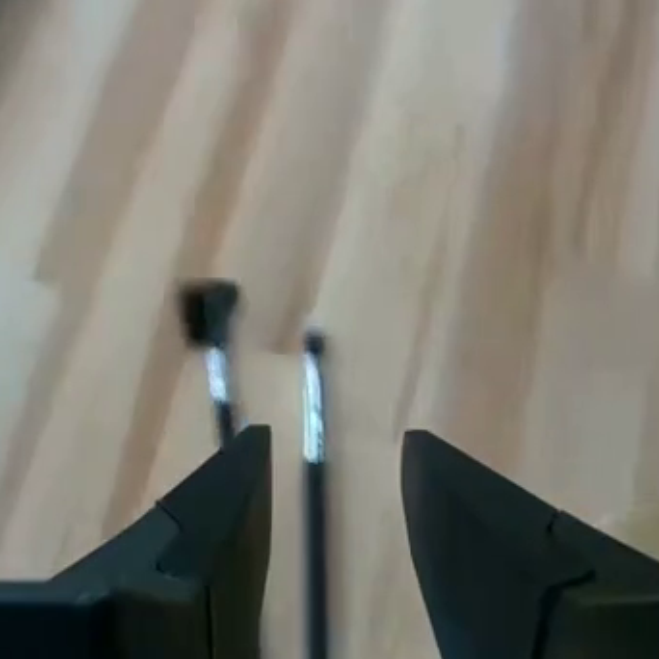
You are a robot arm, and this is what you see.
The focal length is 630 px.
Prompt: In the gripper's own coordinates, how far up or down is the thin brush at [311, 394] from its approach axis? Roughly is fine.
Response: It's 0.04 m down.

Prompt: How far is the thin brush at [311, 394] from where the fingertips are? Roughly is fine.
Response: The thin brush at [311, 394] is 0.12 m away.

